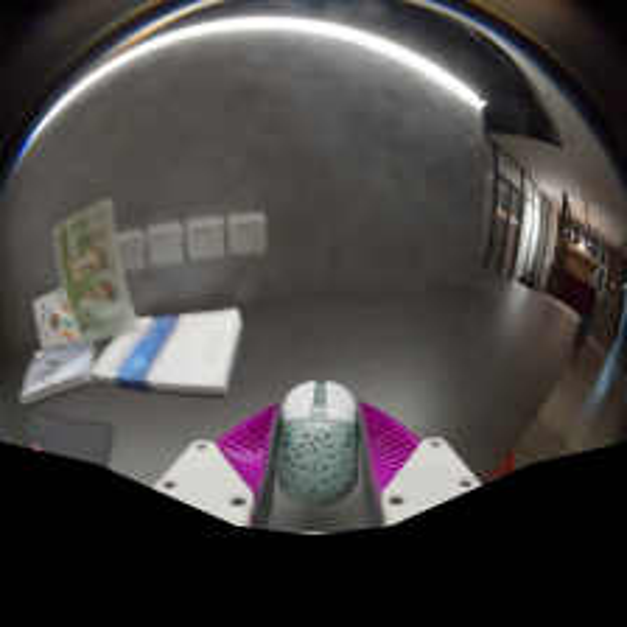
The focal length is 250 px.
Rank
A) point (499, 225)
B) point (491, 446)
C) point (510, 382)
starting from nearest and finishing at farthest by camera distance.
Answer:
point (491, 446)
point (510, 382)
point (499, 225)

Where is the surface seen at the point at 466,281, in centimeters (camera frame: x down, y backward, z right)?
(-13.8, -92.1, 66.8)

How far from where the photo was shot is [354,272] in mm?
699

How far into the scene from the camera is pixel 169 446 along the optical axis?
0.815 feet

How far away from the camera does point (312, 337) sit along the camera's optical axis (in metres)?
0.521

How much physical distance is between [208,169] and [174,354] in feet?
1.323

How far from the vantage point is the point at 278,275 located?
622 mm

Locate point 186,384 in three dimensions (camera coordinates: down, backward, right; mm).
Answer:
(113, -335, -201)

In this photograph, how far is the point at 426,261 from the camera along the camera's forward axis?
78.5 cm

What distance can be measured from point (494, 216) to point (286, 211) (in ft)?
17.170

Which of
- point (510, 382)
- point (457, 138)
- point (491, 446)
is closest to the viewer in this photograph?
point (491, 446)

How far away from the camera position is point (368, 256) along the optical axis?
0.690m

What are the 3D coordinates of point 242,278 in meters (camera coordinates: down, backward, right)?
(-0.085, -0.588, -0.178)

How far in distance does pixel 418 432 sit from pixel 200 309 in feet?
1.816

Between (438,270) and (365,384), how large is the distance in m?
0.637

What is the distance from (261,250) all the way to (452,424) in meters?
0.543

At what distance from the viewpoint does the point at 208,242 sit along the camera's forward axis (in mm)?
518

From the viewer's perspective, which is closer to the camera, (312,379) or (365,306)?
(312,379)

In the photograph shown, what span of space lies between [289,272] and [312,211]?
16.9 cm

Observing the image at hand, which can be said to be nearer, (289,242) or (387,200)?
(289,242)

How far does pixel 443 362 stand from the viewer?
0.448 meters

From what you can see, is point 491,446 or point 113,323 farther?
point 113,323

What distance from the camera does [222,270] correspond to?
561mm
